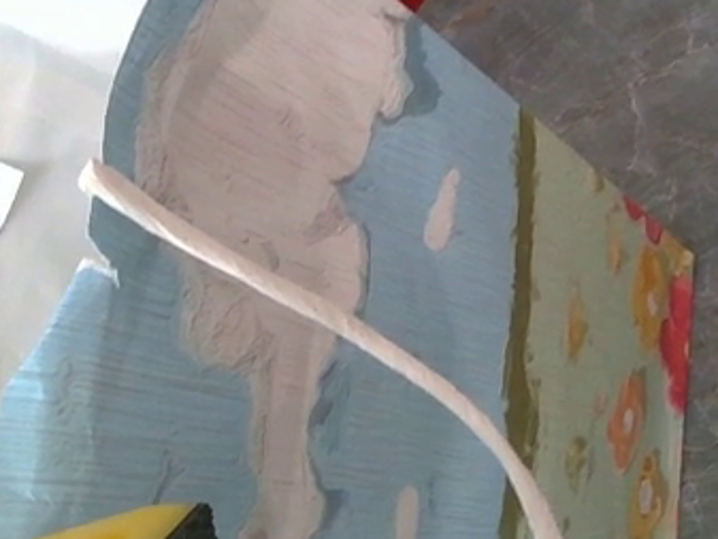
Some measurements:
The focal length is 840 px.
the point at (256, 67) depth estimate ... 6 in.
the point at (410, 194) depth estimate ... 7 in.
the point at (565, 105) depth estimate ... 16 in.
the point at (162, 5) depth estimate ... 5 in.
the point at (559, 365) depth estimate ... 9 in.
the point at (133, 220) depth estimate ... 5 in.
